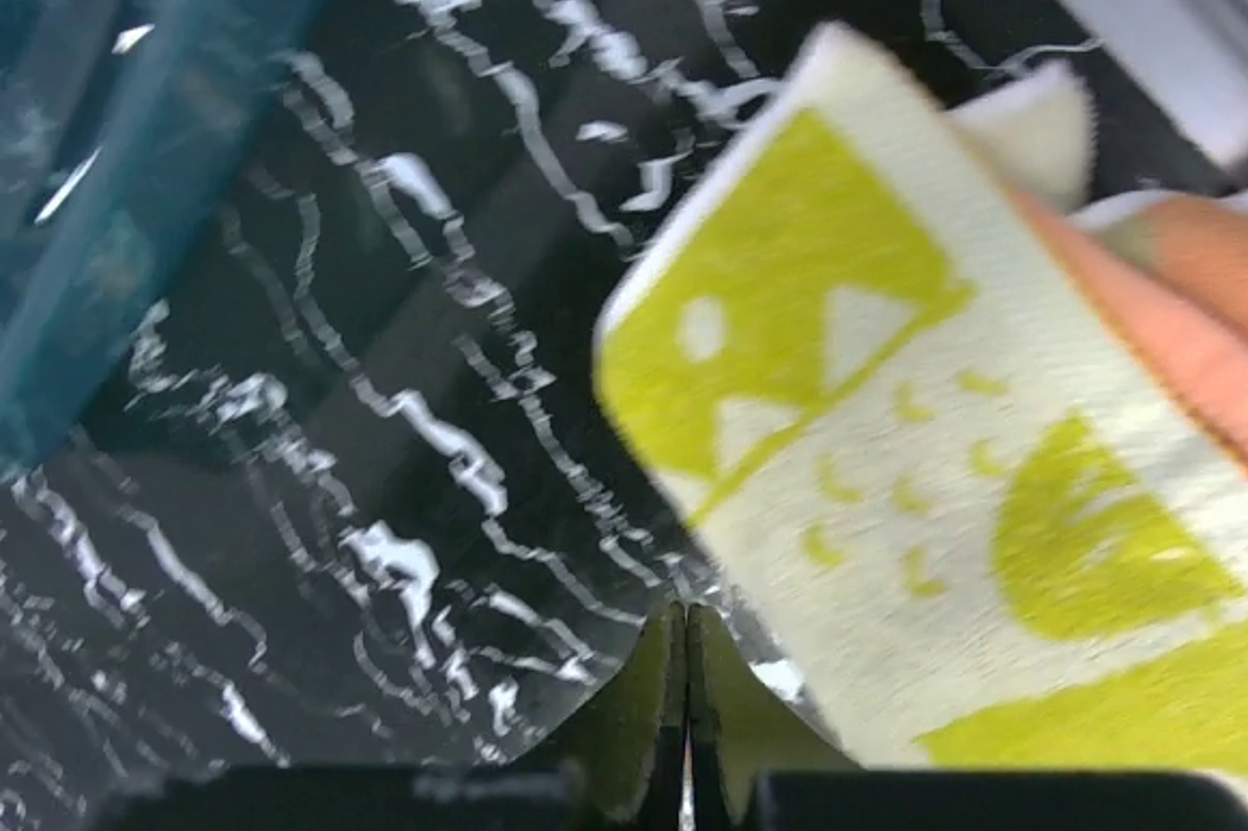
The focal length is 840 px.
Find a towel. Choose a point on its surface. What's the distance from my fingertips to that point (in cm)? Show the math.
Where the fingertips would meet: at (685, 621), depth ≈ 14.9 cm
Towel: at (1014, 565), depth ≈ 17.3 cm
Forward = object depth - fingertip depth = 17.3 - 14.9 = 2.4 cm
Right of the fingertips ≈ 6.8 cm
Down from the fingertips ≈ -0.8 cm
Distance = √(forward² + right² + down²) = √(2.4² + 6.8² + (-0.8)²) = 7.3 cm
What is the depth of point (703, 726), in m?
0.09
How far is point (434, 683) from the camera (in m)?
0.32
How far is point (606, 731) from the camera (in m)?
0.09
